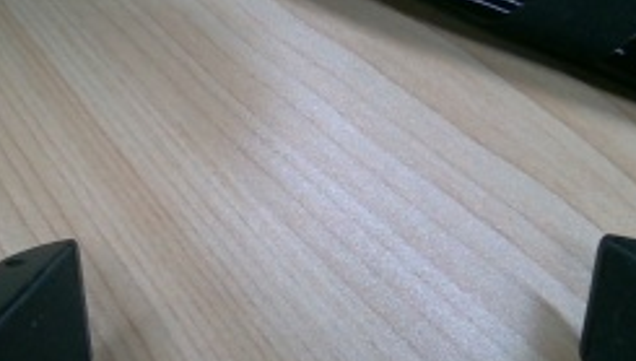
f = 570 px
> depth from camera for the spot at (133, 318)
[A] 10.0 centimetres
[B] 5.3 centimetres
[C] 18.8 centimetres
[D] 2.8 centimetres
A
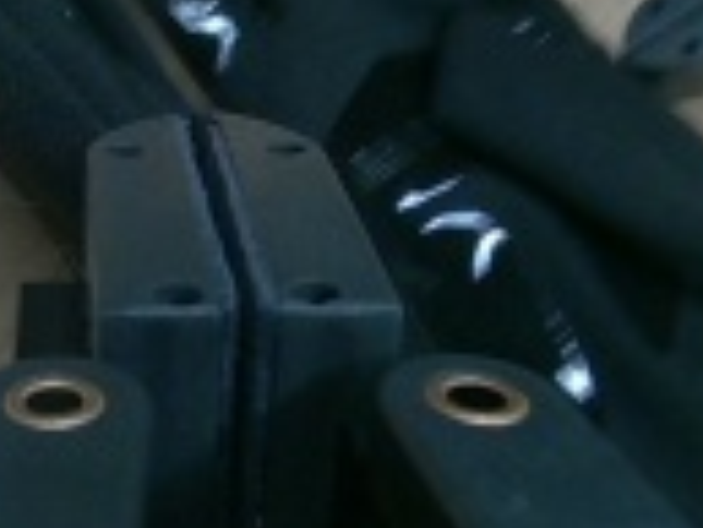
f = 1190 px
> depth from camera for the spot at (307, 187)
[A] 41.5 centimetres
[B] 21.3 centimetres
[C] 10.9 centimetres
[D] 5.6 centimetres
C
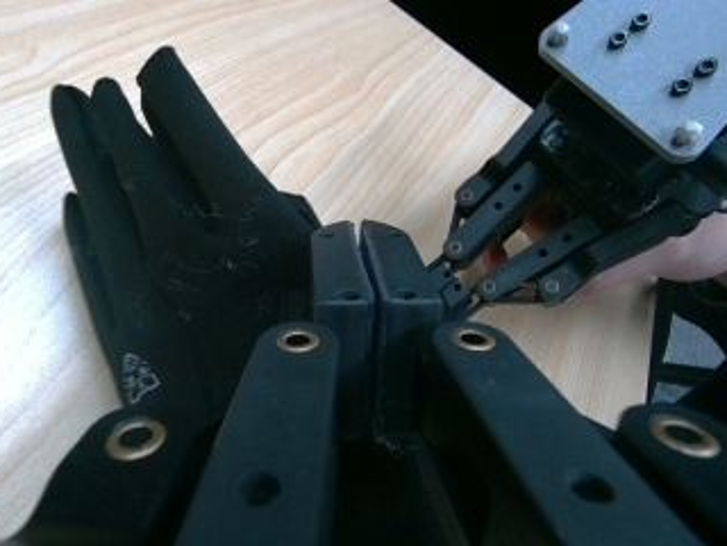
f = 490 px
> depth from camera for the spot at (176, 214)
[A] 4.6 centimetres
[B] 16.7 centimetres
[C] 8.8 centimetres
B
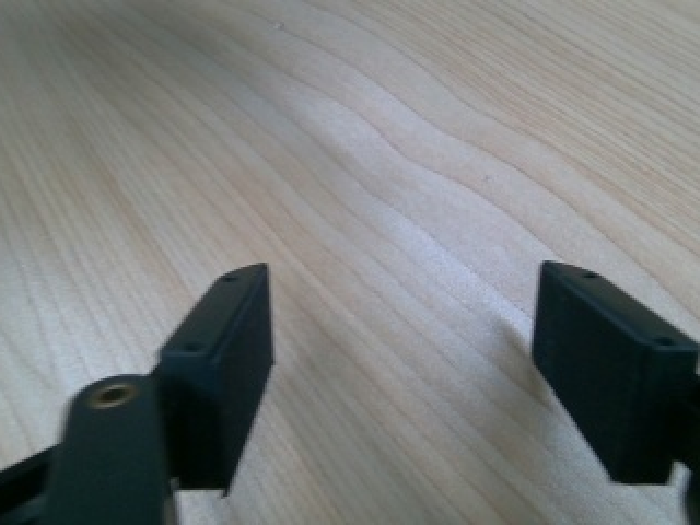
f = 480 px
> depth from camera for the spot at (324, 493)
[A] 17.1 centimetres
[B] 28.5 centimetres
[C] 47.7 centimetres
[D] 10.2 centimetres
D
